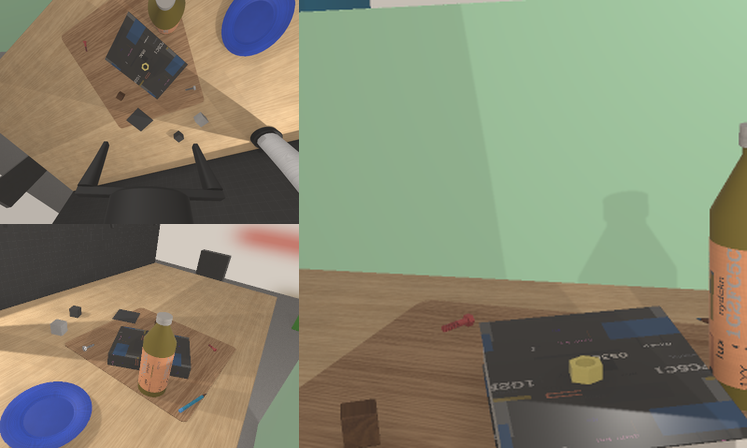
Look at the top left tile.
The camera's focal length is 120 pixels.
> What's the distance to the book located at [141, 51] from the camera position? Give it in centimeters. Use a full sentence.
From where the picture was taken, the book located at [141, 51] is about 33.9 cm away.
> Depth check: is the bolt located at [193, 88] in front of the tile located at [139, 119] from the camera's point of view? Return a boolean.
True
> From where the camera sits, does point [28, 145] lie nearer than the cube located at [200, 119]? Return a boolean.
False
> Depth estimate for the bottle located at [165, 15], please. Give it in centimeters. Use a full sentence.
The bottle located at [165, 15] has a depth from the camera of 20.0 cm.
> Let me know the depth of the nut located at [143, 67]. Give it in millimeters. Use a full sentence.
The z-distance from the camera to the nut located at [143, 67] is 350 mm.
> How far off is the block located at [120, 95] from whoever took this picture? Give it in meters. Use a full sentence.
The estimated depth of the block located at [120, 95] from the camera is 0.426 m.
